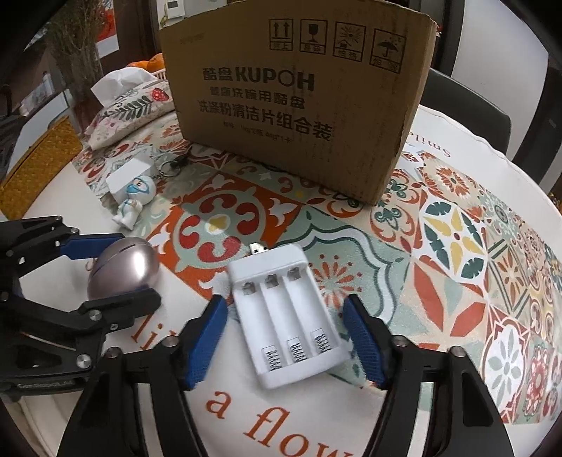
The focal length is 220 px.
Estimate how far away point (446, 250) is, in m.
0.143
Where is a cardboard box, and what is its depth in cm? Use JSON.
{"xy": [313, 89], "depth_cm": 10.9}
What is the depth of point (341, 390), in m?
0.094
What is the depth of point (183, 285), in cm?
12.8
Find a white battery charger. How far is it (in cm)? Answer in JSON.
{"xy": [293, 340], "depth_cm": 10.4}
